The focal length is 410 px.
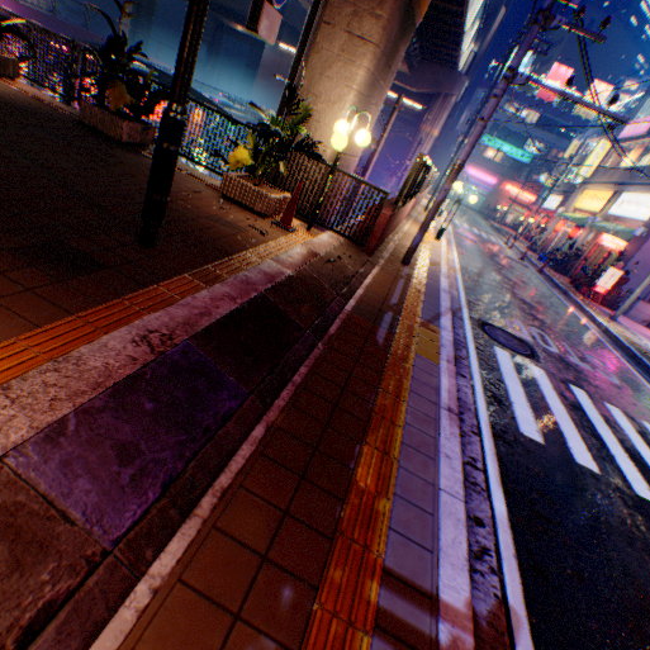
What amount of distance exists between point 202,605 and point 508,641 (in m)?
2.09

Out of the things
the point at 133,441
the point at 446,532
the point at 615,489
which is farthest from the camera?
the point at 615,489

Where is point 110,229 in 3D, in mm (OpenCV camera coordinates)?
(-2428, -1063, 4498)

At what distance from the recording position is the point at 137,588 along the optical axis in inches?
67.5

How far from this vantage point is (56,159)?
580 cm

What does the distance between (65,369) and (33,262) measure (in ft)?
4.96

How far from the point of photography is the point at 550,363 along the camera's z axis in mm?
8926

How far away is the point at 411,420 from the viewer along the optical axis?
4056 mm

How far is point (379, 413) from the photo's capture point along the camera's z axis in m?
3.90

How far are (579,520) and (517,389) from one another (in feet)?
8.96

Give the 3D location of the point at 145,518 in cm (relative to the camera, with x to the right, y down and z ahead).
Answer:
(-93, 100, 195)

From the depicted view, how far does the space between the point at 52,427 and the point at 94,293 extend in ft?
5.30

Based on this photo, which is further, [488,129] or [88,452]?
[488,129]

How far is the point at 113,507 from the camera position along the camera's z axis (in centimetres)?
189

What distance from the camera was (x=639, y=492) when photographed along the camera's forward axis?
17.5 feet

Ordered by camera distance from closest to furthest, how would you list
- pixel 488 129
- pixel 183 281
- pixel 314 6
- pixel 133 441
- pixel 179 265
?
pixel 133 441
pixel 183 281
pixel 179 265
pixel 314 6
pixel 488 129

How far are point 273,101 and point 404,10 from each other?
148 ft

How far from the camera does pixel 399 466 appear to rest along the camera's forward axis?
333 cm

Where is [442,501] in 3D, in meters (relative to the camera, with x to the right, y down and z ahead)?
(0.92, 1.40, 3.19)

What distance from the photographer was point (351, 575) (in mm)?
2257

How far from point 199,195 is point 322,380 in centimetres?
491

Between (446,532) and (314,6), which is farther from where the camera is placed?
(314,6)

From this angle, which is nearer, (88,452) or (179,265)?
(88,452)
